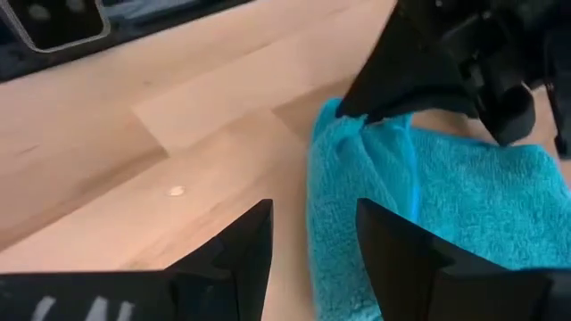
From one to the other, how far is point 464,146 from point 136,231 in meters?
0.194

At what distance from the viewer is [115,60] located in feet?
0.619

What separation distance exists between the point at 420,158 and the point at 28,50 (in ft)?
0.794

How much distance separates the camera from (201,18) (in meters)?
0.228

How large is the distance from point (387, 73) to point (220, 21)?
148mm

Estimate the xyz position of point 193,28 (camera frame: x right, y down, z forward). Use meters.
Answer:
(-0.073, -0.101, 0.219)

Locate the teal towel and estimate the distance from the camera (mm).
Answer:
[446, 205], 167 mm

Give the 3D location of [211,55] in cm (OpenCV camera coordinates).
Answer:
(-5.5, -7.7, 20.9)

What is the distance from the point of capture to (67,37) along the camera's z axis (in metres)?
0.177

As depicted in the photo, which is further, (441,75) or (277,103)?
(277,103)

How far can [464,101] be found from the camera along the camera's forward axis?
0.144 m

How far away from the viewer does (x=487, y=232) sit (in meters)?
0.163

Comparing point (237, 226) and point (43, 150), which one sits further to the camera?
point (43, 150)

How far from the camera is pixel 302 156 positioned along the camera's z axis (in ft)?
0.593

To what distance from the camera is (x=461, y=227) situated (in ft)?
0.532

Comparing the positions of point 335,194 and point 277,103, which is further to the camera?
point 277,103

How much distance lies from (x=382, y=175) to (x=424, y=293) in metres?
0.105

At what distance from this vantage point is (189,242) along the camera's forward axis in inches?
5.57
